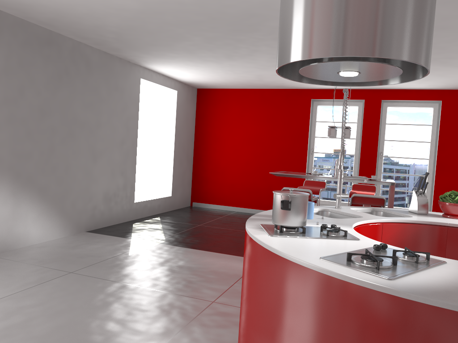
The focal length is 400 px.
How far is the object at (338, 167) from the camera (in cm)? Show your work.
Edge pixels: (339, 157), (338, 177)
Physical size: about 29.2 cm
Size in the image = sqrt((339 - 338)^2 + (177 - 157)^2) = 20 px
Distance = focal length * physical size / size in the image = 400 * 29.2 / 20 = 584.0 cm
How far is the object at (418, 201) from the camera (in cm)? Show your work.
Edge pixels: (418, 191), (418, 214)
Physical size: about 17.5 cm
Size in the image = 214 - 191 = 23 px
Distance = focal length * physical size / size in the image = 400 * 17.5 / 23 = 304.3 cm
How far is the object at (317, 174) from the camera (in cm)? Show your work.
Edge pixels: (309, 173), (323, 174)
Physical size: about 21.2 cm
Size in the image = sqrt((323 - 309)^2 + (174 - 173)^2) = 14 px
Distance = focal length * physical size / size in the image = 400 * 21.2 / 14 = 605.7 cm
